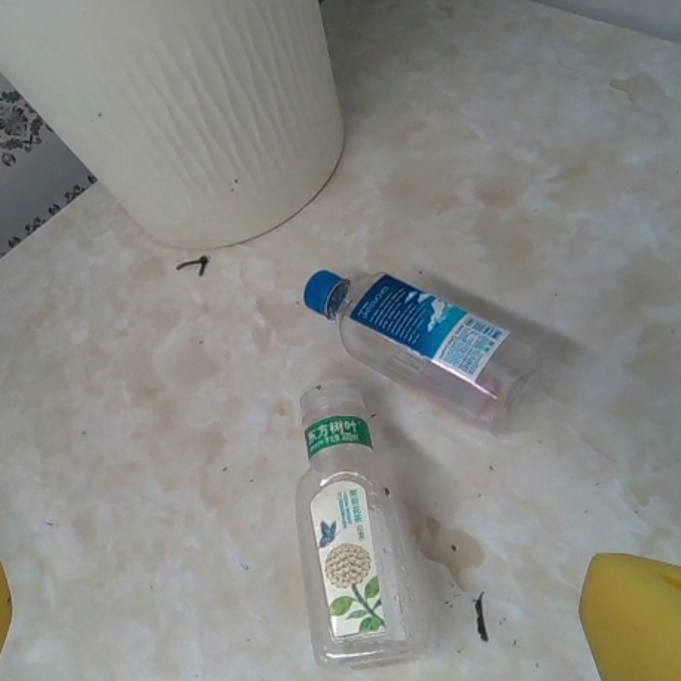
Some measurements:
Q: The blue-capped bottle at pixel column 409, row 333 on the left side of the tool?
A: No.
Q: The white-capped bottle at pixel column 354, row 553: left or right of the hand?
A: Right.
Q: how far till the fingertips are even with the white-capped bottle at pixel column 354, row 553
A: Approx. 15.7 centimetres.
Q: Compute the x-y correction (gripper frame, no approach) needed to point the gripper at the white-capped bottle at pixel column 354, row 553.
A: Right by 3.1 centimetres / down by 14.4 centimetres.
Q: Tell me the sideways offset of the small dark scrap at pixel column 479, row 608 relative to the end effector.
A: Right by 10.3 centimetres.
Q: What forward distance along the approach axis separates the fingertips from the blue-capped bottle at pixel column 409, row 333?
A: Approx. 25.8 centimetres.
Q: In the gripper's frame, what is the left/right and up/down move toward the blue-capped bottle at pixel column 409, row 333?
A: Right by 7.1 centimetres / down by 6.6 centimetres.
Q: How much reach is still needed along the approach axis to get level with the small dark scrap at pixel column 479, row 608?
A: Approx. 16.1 centimetres.
